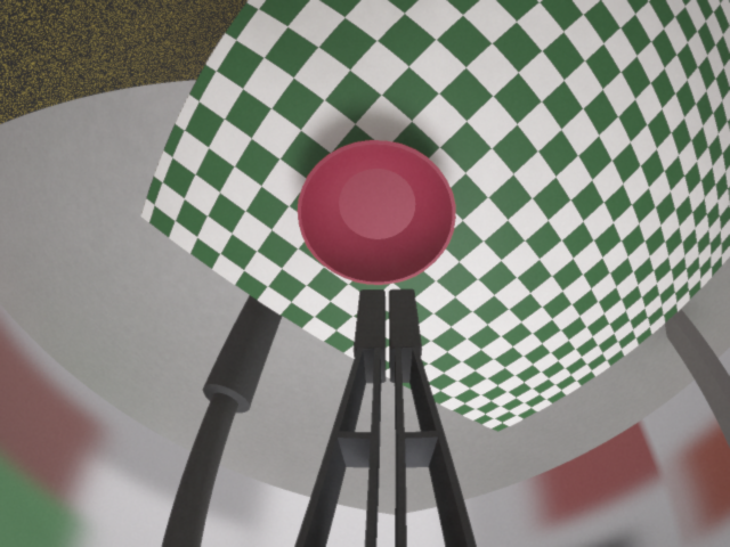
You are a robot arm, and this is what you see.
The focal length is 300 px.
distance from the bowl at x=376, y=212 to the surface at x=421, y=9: 18.1 cm
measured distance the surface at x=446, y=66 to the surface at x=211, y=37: 70.8 cm
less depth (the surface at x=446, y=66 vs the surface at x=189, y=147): the surface at x=446, y=66
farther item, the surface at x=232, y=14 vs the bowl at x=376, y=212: the surface at x=232, y=14
